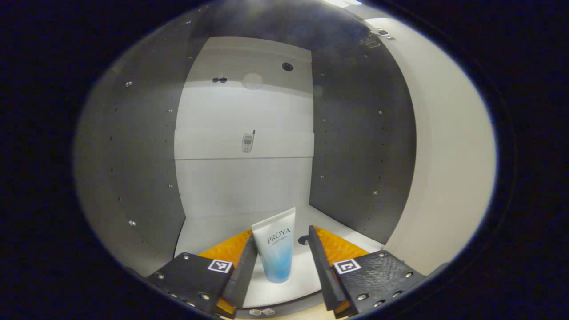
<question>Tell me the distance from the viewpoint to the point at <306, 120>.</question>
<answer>0.383 m</answer>
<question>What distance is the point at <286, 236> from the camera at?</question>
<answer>0.126 m</answer>
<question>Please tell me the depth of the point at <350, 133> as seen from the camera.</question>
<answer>0.275 m</answer>
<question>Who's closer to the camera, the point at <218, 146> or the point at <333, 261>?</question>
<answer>the point at <333, 261></answer>
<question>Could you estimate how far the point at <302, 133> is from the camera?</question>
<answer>0.380 m</answer>
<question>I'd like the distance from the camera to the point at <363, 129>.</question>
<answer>0.242 m</answer>
